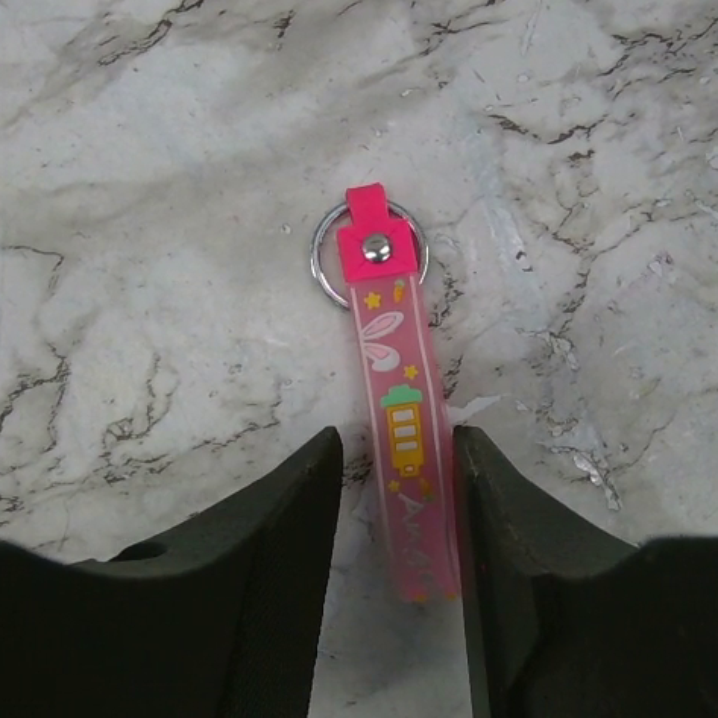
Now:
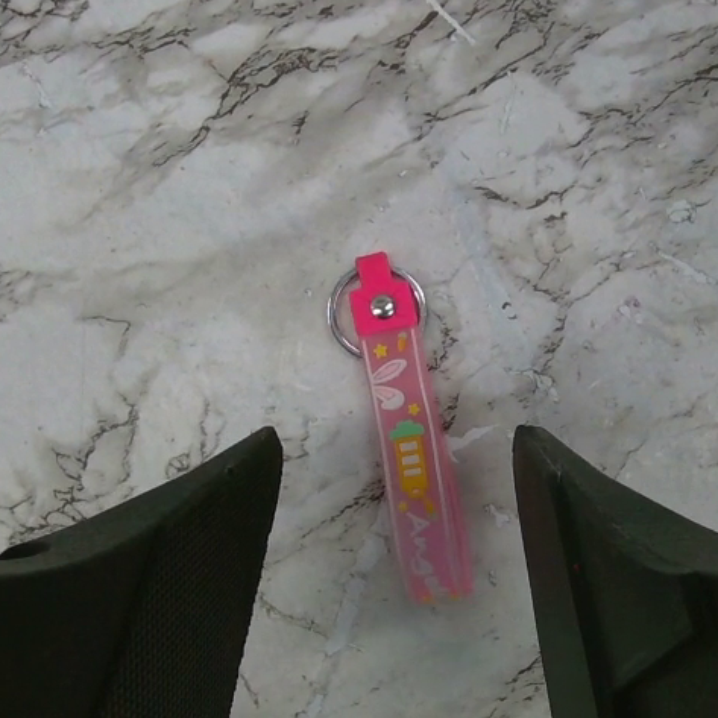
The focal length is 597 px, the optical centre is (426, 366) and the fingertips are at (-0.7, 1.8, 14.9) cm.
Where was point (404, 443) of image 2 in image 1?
[397, 412]
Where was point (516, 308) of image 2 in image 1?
[533, 259]
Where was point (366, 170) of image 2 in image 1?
[361, 87]
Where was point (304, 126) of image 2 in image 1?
[288, 29]
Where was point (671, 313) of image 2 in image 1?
[707, 273]
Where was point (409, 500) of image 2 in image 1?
[401, 479]
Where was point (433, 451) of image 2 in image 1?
[432, 422]
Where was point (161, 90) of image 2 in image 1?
out of view
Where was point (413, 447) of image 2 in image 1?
[409, 416]
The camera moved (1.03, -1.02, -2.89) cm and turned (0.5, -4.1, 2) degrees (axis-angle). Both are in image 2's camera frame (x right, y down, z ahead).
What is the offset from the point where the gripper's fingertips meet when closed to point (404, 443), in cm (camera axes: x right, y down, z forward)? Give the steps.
Same point in image 1: (397, 412)
Lens distortion: small
Corrected for the turn = (397, 412) rotated by (-0.5, 4.1, -2) degrees = (441, 417)
Shift in x = 441 - 404 = 37 px
Pixels from centre = 441 - 426 = 15 px
Depth = (focal length * move right - pixels from centre * move ahead) / shift = (597 * 1.03 - 15 * (-2.89)) / 37 = (614.91 - (-43.35)) / 37 = 658.26 / 37 = 17.8 cm
Right of the camera = (x - centre x) * depth / focal length = (404 - 426) * 17.8 / 597 = -0.7 cm
Down from the camera = (y - centre y) * depth / focal length = (443 - 366) * 17.8 / 597 = 2.3 cm
From the fingertips = (right, down, depth) - fingertips = (-0.7, 2.3, 17.8) - (-0.7, 1.8, 14.9) = (0.0, 0.5, 2.9) cm
Would closing now pinch that exact spot? no
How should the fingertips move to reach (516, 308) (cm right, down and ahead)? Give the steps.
Same point in image 1: (533, 259)
Lens distortion: small
Corrected for the turn = (533, 259) rotated by (-0.5, 4.1, -2) degrees = (574, 258)
Shift in x = 574 - 516 = 58 px
Pixels from centre = 574 - 426 = 148 px
Depth = (focal length * move right - pixels from centre * move ahead) / shift = (597 * 1.03 - 148 * (-2.89)) / 58 = (614.91 - (-427.72)) / 58 = 1042.63 / 58 = 18.0 cm
Right of the camera = (x - centre x) * depth / focal length = (516 - 426) * 18.0 / 597 = 2.7 cm
Down from the camera = (y - centre y) * depth / focal length = (308 - 366) * 18.0 / 597 = -1.7 cm
From the fingertips = (right, down, depth) - fingertips = (2.7, -1.7, 18.0) - (-0.7, 1.8, 14.9) = (3.4, -3.5, 3.1) cm
Would closing now pinch that exact spot? no
